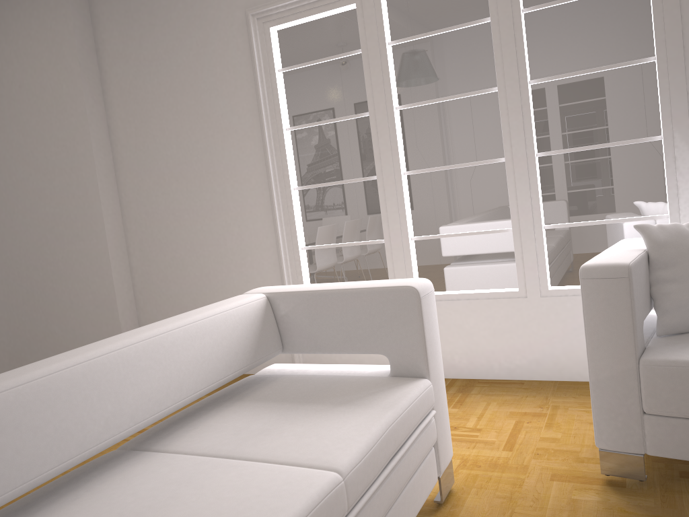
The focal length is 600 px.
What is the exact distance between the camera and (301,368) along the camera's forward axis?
2531 millimetres

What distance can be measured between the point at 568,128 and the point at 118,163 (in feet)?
10.9

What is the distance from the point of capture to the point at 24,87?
4.78m

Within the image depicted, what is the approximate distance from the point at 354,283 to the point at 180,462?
3.21 ft

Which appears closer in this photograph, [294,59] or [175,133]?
[294,59]

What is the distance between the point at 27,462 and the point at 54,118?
3907mm

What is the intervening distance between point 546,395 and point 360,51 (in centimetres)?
231

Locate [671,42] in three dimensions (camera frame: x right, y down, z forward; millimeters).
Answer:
(1634, -1016, 2984)

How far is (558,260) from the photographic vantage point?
3394 mm

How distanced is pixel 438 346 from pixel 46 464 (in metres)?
1.38

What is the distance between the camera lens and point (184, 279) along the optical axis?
4544 millimetres

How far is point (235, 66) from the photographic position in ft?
13.5

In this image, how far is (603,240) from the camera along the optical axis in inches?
129

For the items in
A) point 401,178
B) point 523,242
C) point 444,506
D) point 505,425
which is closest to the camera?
point 444,506

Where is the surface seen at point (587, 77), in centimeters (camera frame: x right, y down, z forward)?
(131, -91, 321)

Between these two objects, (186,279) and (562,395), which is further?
(186,279)

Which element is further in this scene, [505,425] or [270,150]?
[270,150]

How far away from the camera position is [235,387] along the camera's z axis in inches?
91.4

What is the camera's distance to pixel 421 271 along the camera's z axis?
12.3ft

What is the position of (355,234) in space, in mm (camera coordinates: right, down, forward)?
(73, -75, 3929)

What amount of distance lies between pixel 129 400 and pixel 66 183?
11.5 ft

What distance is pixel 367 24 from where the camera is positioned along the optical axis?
366 cm

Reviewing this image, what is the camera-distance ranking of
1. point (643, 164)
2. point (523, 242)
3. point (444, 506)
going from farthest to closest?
point (523, 242) > point (643, 164) > point (444, 506)
